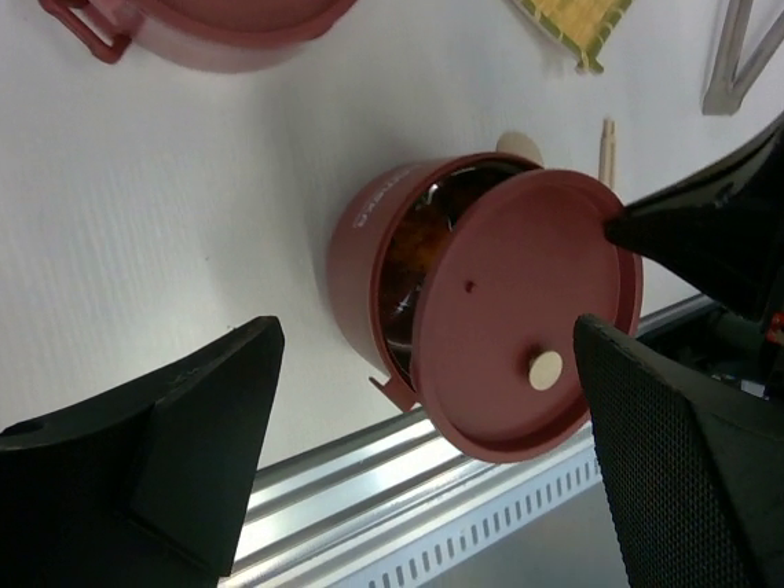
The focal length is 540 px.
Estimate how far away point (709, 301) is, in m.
0.525
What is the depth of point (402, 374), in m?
0.272
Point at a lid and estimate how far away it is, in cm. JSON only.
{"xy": [527, 264], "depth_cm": 25.9}
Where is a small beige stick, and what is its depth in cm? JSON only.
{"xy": [610, 140], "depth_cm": 44.2}
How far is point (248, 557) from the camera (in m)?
0.342
